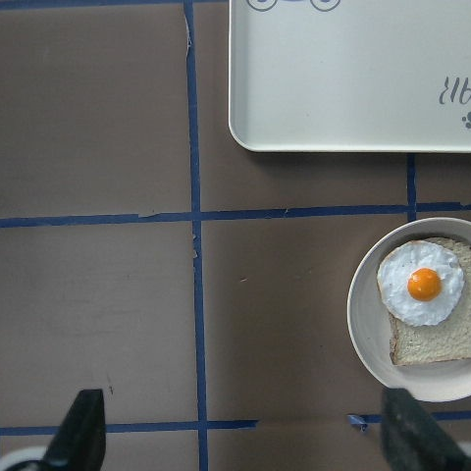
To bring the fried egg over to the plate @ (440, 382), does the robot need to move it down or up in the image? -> Down.
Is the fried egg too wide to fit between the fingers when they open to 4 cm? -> Yes.
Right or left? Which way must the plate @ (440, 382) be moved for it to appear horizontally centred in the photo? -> Left.
